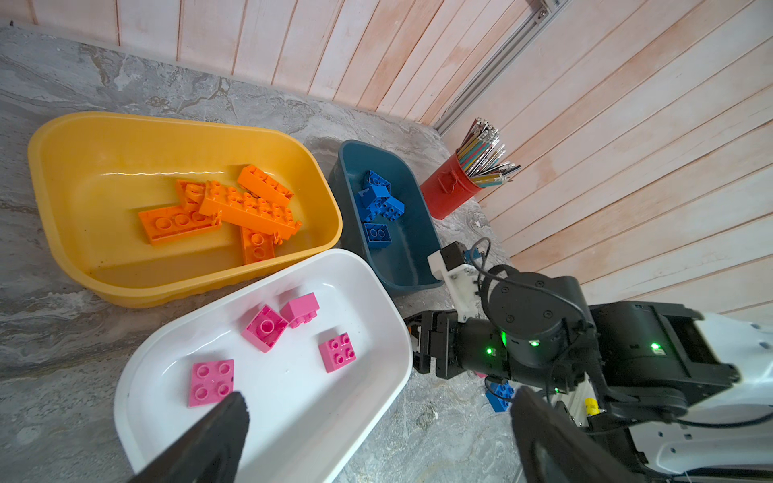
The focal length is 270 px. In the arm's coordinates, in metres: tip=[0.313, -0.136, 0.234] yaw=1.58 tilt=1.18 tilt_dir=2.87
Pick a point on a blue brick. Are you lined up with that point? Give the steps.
Blue brick: at (377, 234)
Going straight down, the gripper lands at: (241, 439)
Gap right in the picture ≈ 0.129 m
Gap up in the picture ≈ 0.259 m
Picture right, in the arm's axes = (cos(yaw), sin(yaw)) = (cos(1.58), sin(1.58)) = (-0.009, 1.000)
Picture up, in the arm's axes = (-sin(yaw), cos(yaw)) = (-1.000, -0.009)
Move = gap right × picture right + gap up × picture up = 0.129 × (-0.009, 1.000) + 0.259 × (-1.000, -0.009) = (-0.260, 0.127) m
Target = tip + move = (0.313, -0.136) + (-0.260, 0.127) = (0.053, -0.009) m
Distance to move = √((-0.260)² + 0.127²) = 0.289 m
Lined up (within 0.02 m)? 0.289 ≥ 0.02, so no
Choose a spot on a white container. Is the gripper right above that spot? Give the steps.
White container: at (315, 411)
Going straight down, the gripper lands at: (241, 439)
Gap right in the picture ≈ 0.067 m
Gap up in the picture ≈ 0.024 m
Picture right, in the arm's axes = (cos(yaw), sin(yaw)) = (cos(1.58), sin(1.58)) = (-0.009, 1.000)
Picture up, in the arm's axes = (-sin(yaw), cos(yaw)) = (-1.000, -0.009)
Move = gap right × picture right + gap up × picture up = 0.067 × (-0.009, 1.000) + 0.024 × (-1.000, -0.009) = (-0.025, 0.067) m
Target = tip + move = (0.313, -0.136) + (-0.025, 0.067) = (0.288, -0.069) m
Distance to move = √((-0.025)² + 0.067²) = 0.072 m
Lined up (within 0.02 m)? 0.072 ≥ 0.02, so no
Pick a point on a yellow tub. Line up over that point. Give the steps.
Yellow tub: at (108, 162)
Going straight down, the gripper lands at: (241, 439)
Gap right in the picture ≈ -0.183 m
Gap up in the picture ≈ 0.208 m
Picture right, in the arm's axes = (cos(yaw), sin(yaw)) = (cos(1.58), sin(1.58)) = (-0.009, 1.000)
Picture up, in the arm's axes = (-sin(yaw), cos(yaw)) = (-1.000, -0.009)
Move = gap right × picture right + gap up × picture up = -0.183 × (-0.009, 1.000) + 0.208 × (-1.000, -0.009) = (-0.206, -0.185) m
Target = tip + move = (0.313, -0.136) + (-0.206, -0.185) = (0.107, -0.321) m
Distance to move = √((-0.206)² + (-0.185)²) = 0.277 m
Lined up already (within 0.02 m)? 0.277 ≥ 0.02, so no
